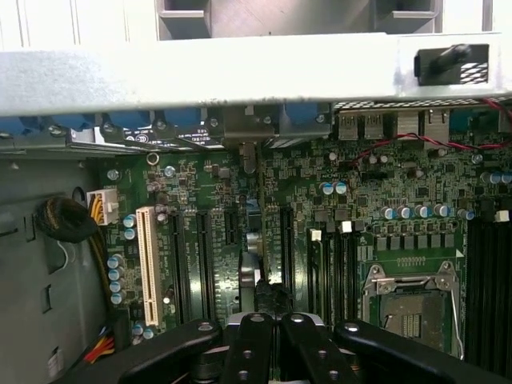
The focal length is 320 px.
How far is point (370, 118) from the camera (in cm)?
21.3
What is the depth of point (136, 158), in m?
0.23
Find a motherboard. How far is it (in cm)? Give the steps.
Location: (360, 232)
Endpoints: (114, 223), (467, 239)
Size in pixels = √((467 - 114)² + (239 - 223)²) = 353 px
True size ≈ 26.9 cm
Distance from the camera = focal length · true size / size in pixels = 320 · 26.9 / 353 = 24.4 cm
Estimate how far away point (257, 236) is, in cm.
17.5
